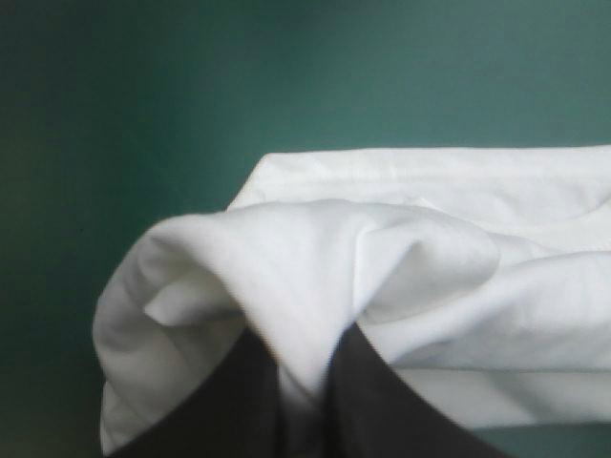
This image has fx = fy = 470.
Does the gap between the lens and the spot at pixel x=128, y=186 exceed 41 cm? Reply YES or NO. NO
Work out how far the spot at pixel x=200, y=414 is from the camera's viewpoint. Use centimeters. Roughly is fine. roughly 7 cm
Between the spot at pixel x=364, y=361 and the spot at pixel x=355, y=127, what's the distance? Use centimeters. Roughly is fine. roughly 22 cm
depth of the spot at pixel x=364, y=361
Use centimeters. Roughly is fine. roughly 9 cm
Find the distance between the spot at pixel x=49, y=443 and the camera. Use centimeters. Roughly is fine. roughly 22 cm
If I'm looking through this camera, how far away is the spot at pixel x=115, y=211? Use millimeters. roughly 261 mm
